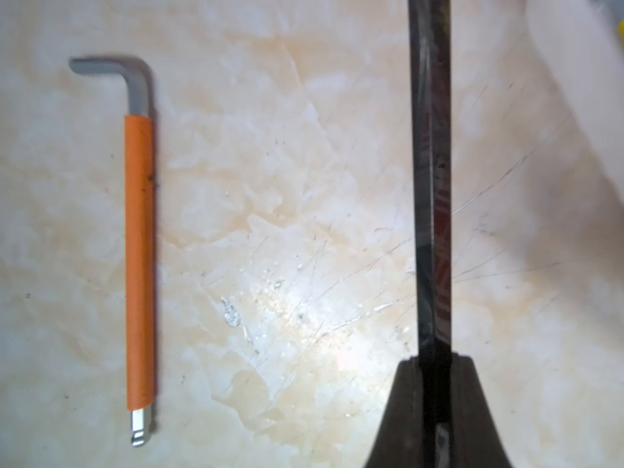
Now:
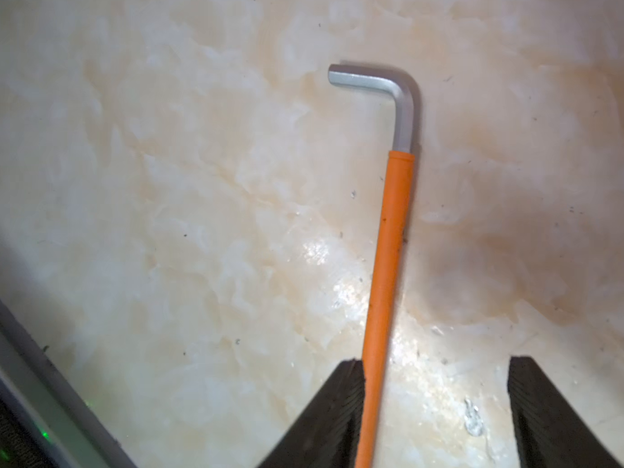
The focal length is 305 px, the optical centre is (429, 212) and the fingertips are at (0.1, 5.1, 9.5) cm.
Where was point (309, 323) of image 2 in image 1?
[89, 266]
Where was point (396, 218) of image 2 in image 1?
[137, 166]
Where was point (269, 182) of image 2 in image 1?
[39, 159]
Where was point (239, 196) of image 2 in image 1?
[15, 174]
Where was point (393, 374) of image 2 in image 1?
[163, 293]
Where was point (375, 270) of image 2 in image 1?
[126, 208]
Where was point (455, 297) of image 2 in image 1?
[202, 222]
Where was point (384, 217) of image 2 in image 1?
[128, 168]
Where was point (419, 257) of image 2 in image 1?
[171, 196]
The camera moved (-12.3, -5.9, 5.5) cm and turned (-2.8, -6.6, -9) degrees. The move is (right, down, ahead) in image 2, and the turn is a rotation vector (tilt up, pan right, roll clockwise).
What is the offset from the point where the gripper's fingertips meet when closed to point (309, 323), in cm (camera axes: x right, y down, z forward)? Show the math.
Same point in image 1: (89, 266)
Lens distortion: small
Corrected for the turn = (89, 266) rotated by (2.8, 6.6, 9) degrees = (157, 201)
Disparity in x = 157 - 309 = -152 px
Pixels from centre = 157 - 429 = -272 px
Depth = (focal length * move right - pixels from centre * move ahead) / disparity = (305 * (-12.3) - (-272) * 5.5) / (-152) = (-3751.5 - (-1496)) / (-152) = -2255.5 / (-152) = 14.8 cm
Right of the camera: about -5.9 cm
Down from the camera: about 5.0 cm
From the fingertips = (right, down, depth) - fingertips = (-5.9, 5.0, 14.8) - (0.1, 5.1, 9.5) = (-6.0, -0.1, 5.3) cm
Between the fingers? no
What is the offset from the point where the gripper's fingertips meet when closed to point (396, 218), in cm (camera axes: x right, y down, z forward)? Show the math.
Same point in image 1: (137, 166)
Lens distortion: small
Corrected for the turn = (137, 166) rotated by (2.8, 6.6, 9) degrees = (206, 117)
Disparity in x = 206 - 396 = -190 px
Pixels from centre = 206 - 429 = -223 px
Depth = (focal length * move right - pixels from centre * move ahead) / disparity = (305 * (-12.3) - (-223) * 5.5) / (-190) = (-3751.5 - (-1226.5)) / (-190) = -2525 / (-190) = 13.3 cm
Right of the camera = (x - centre x) * depth / focal length = (396 - 429) * 13.3 / 305 = -1.4 cm
Down from the camera = (y - centre y) * depth / focal length = (218 - 212) * 13.3 / 305 = 0.3 cm
From the fingertips = (right, down, depth) - fingertips = (-1.4, 0.3, 13.3) - (0.1, 5.1, 9.5) = (-1.5, -4.8, 3.8) cm
Between the fingers? no
